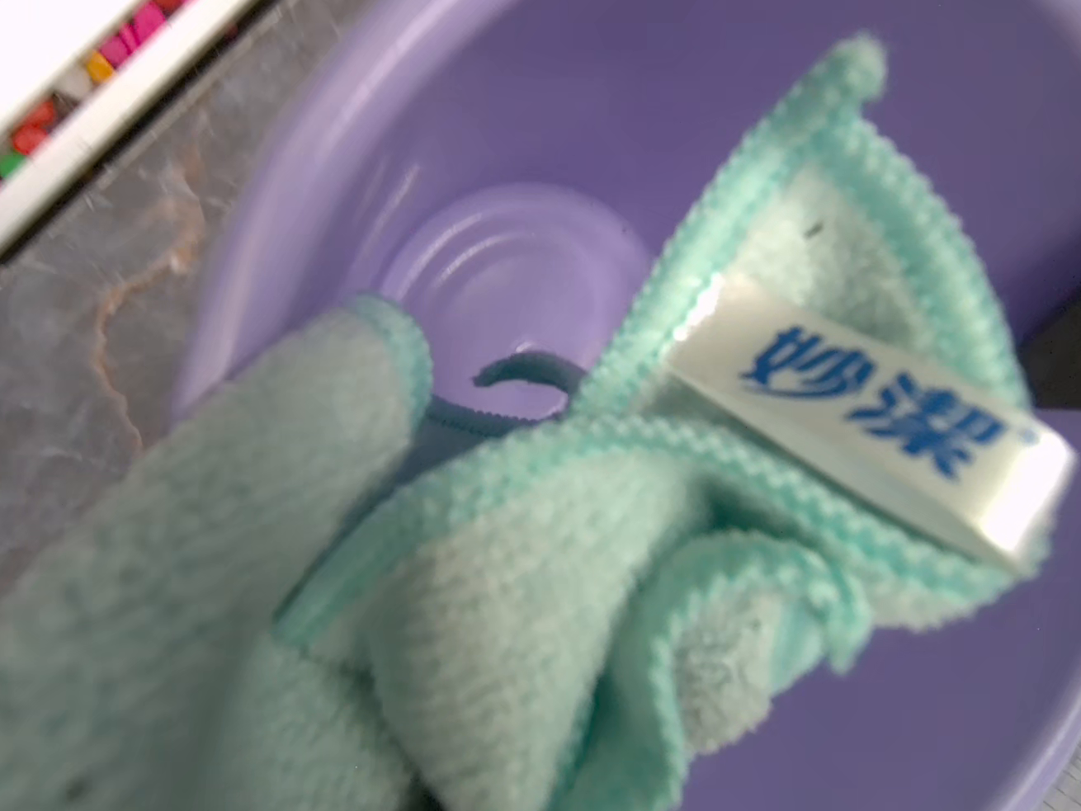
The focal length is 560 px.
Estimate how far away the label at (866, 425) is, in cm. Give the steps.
Physical size ≈ 1.5 cm
Edge pixels: (836, 483), (905, 352)
Size in pixels = √((905 − 836)² + (483 − 352)²) = 148 px
Distance = focal length × physical size / size in pixels = 560 × 1.5 / 148 = 5.7 cm
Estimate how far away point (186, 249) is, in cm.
16.6
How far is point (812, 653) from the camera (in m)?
0.063
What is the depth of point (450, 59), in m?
0.068
